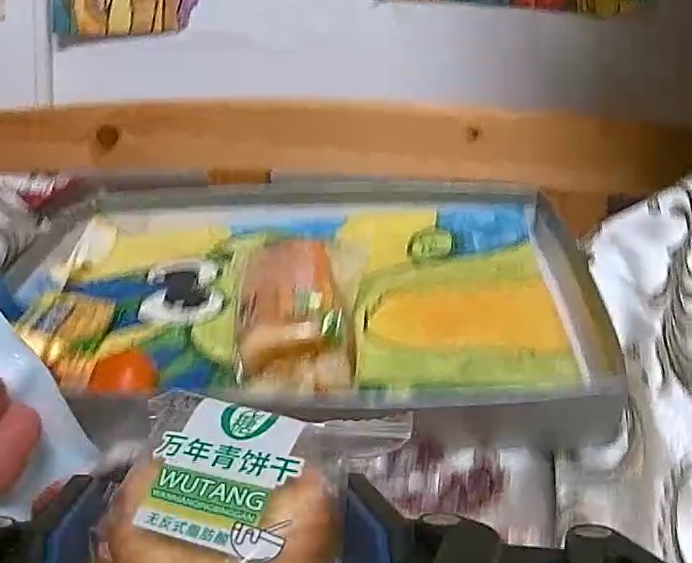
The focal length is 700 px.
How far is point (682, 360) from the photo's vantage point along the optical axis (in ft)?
1.059

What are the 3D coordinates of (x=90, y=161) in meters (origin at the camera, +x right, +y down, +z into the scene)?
(-0.203, -0.099, 0.528)

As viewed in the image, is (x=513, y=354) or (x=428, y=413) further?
(x=513, y=354)

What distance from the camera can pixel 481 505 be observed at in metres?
0.271

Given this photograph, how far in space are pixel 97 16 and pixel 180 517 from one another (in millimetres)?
560

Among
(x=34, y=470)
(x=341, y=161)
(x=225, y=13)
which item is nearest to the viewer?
(x=34, y=470)

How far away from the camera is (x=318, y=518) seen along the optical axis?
0.120 meters

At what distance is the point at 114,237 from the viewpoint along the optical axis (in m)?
0.523

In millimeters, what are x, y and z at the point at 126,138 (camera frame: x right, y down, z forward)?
(-171, -115, 523)

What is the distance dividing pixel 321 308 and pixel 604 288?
185 millimetres

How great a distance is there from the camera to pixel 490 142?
0.500 m

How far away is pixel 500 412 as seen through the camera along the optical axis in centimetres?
28.5

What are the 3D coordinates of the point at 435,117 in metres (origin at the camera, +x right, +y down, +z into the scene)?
(0.068, -0.119, 0.499)

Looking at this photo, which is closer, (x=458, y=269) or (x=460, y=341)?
(x=460, y=341)

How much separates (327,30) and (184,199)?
7.37 inches

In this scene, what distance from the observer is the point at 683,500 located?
0.873ft

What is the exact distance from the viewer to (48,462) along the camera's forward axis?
17.6 centimetres

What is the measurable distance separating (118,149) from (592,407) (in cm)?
40.6

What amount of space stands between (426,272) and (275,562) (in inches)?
13.77

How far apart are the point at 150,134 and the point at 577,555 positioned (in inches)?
19.55

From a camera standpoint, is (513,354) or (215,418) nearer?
(215,418)

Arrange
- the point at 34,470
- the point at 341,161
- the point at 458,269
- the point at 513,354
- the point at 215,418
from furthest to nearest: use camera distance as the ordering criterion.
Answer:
the point at 341,161 > the point at 458,269 > the point at 513,354 > the point at 34,470 > the point at 215,418

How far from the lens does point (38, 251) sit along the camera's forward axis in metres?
0.455
